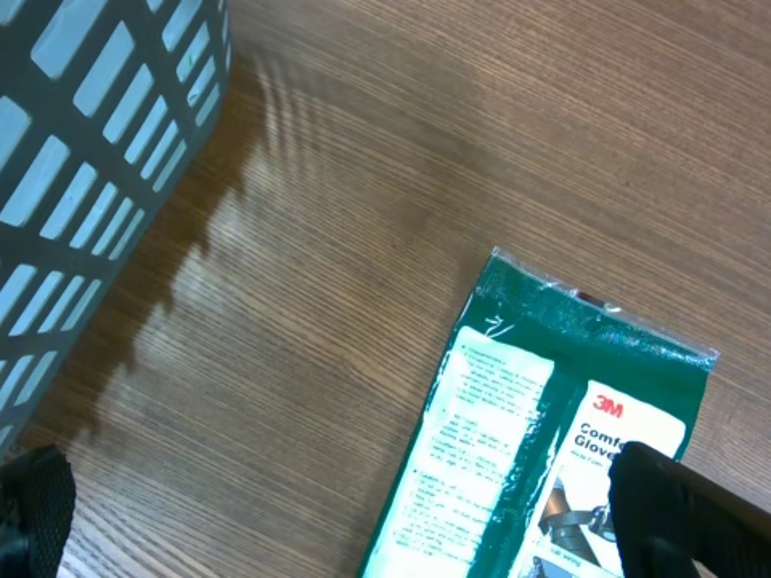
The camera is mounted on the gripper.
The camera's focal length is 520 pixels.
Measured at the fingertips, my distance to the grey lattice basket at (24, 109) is 0.110 m.
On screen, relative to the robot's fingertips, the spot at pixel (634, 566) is lower.
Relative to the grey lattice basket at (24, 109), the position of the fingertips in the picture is lower.
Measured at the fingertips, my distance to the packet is 0.207 m.
